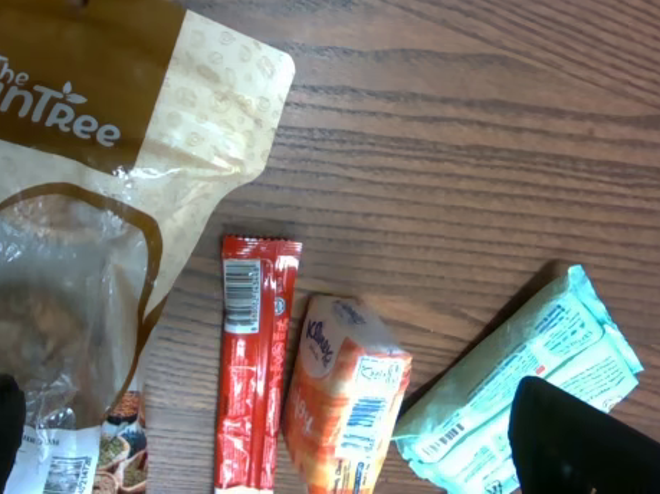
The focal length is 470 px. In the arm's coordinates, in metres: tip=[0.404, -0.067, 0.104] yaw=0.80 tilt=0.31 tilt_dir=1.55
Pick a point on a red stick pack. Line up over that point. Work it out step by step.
Red stick pack: at (258, 259)
Spot straight below the gripper: (199, 254)
Gap right in the picture ≈ 0.023 m
Gap up in the picture ≈ 0.000 m
Picture right, in the arm's axes = (cos(yaw), sin(yaw)) = (cos(0.80), sin(0.80)) = (0.697, 0.717)
Picture up, in the arm's axes = (-sin(yaw), cos(yaw)) = (-0.717, 0.697)
Move = gap right × picture right + gap up × picture up = 0.023 × (0.697, 0.717) + 0.000 × (-0.717, 0.697) = (0.016, 0.016) m
Goal = tip + move = (0.404, -0.067) + (0.016, 0.016) = (0.420, -0.051) m
Distance to move = √(0.016² + 0.016²) = 0.023 m
Already lined up (within 0.02 m)? 0.023 ≥ 0.02, so no
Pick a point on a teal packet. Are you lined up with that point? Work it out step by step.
Teal packet: at (558, 342)
Spot straight below the gripper: (199, 254)
Gap right in the picture ≈ 0.169 m
Gap up in the picture ≈ -0.046 m
Picture right, in the arm's axes = (cos(yaw), sin(yaw)) = (cos(0.80), sin(0.80)) = (0.697, 0.717)
Picture up, in the arm's axes = (-sin(yaw), cos(yaw)) = (-0.717, 0.697)
Move = gap right × picture right + gap up × picture up = 0.169 × (0.697, 0.717) + (-0.046) × (-0.717, 0.697) = (0.151, 0.089) m
Goal = tip + move = (0.404, -0.067) + (0.151, 0.089) = (0.555, 0.022) m
Distance to move = √(0.151² + 0.089²) = 0.175 m
Lined up (within 0.02 m)? 0.175 ≥ 0.02, so no
